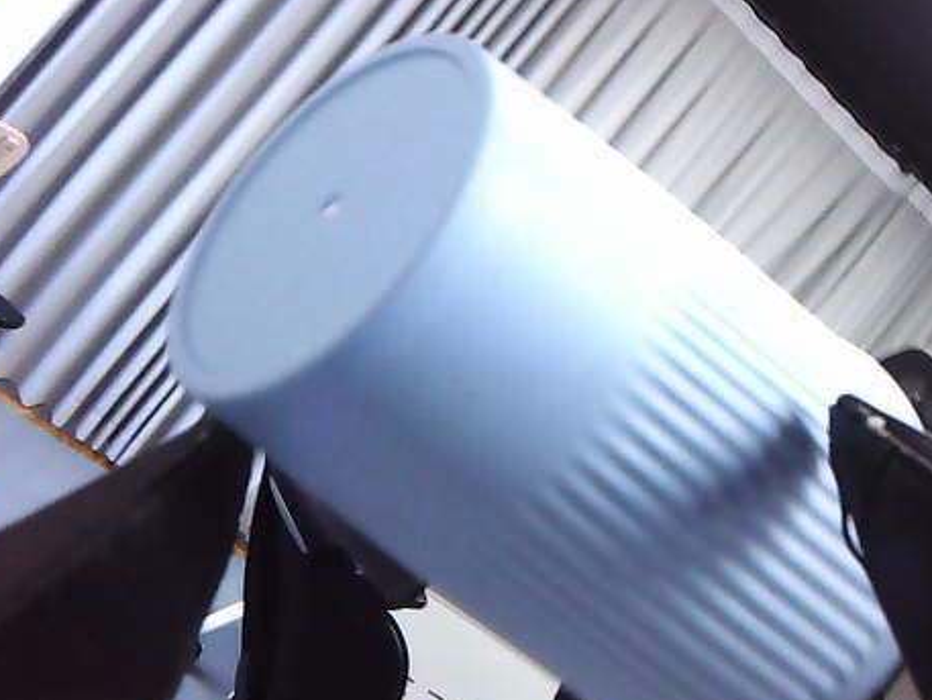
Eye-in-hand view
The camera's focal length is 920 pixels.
- What planar nudge makes the fingers point straight at the pale blue cup at x=488, y=364, in mm?
- Left 7 millimeters; up 15 millimeters
- Where along the depth axis is the pale blue cup at x=488, y=364, counting from the camera, in mm?
- About 119 millimeters
